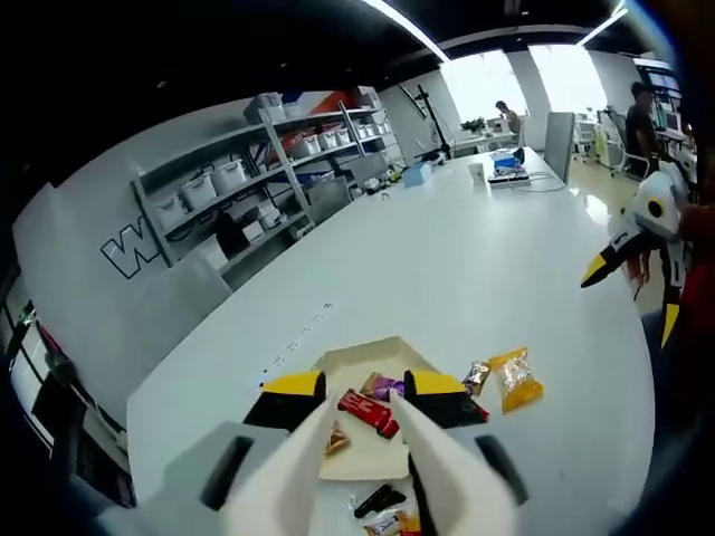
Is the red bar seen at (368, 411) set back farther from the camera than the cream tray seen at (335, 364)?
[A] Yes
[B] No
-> B
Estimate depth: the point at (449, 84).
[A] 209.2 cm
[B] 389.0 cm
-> B
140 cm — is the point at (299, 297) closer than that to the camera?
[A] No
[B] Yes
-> B
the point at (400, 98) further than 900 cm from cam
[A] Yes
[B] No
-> B
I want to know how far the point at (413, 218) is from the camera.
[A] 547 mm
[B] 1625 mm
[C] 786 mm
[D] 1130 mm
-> C
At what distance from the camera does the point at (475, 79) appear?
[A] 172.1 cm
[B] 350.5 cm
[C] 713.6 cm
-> B
